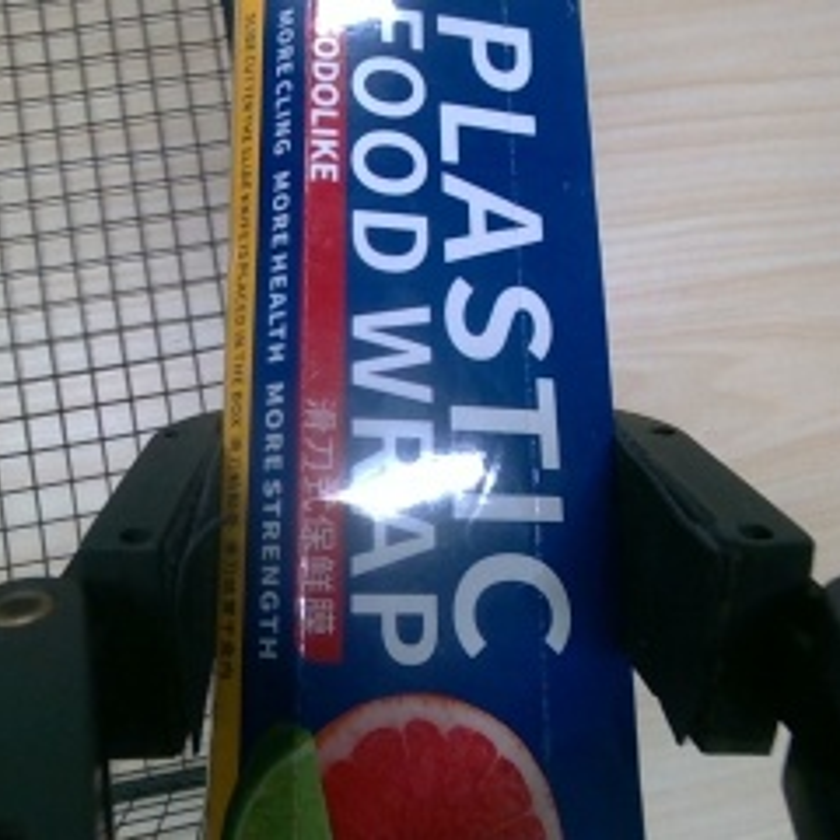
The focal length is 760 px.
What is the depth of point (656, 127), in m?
0.30
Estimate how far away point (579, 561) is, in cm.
8.6
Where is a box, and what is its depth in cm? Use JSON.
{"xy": [425, 691], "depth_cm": 7.8}
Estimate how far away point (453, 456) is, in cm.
8.6
